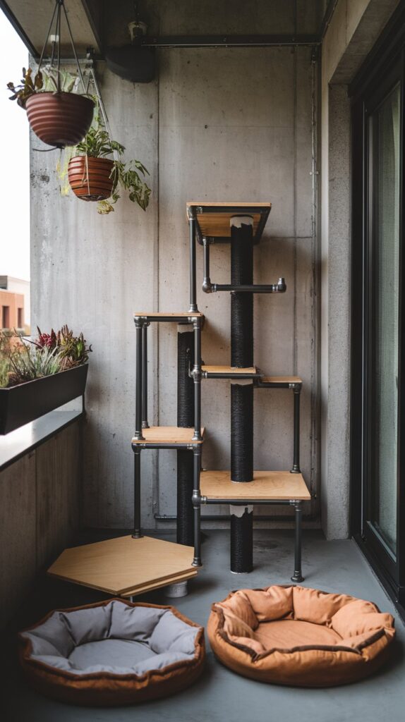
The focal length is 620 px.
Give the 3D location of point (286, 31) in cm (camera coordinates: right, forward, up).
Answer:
(54, 398, 212)

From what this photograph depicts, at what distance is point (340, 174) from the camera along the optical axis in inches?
149

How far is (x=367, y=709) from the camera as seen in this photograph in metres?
2.22

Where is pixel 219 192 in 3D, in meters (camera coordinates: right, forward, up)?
(0.11, 4.03, 1.09)

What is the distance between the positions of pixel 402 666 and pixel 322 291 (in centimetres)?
225

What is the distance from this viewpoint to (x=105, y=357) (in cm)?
408

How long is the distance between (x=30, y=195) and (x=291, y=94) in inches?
71.1

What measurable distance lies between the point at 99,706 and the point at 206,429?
2.07 m

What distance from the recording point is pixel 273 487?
136 inches

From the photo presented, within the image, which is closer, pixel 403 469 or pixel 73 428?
pixel 403 469

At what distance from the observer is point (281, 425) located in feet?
13.4

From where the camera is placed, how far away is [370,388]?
365 cm

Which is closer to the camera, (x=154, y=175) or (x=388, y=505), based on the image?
(x=388, y=505)

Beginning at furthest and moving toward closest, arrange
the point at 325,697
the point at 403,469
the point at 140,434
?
the point at 140,434
the point at 403,469
the point at 325,697

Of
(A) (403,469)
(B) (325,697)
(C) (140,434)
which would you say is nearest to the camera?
(B) (325,697)

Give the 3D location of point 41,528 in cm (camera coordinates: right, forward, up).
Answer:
(-85, 327, -88)

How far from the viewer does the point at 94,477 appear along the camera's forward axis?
4.11 meters

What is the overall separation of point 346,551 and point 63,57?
357cm

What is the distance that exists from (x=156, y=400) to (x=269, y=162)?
5.63 ft

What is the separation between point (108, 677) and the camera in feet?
7.31

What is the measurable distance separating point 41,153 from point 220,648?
3110 millimetres

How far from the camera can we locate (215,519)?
161 inches

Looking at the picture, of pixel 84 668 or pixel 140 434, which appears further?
pixel 140 434
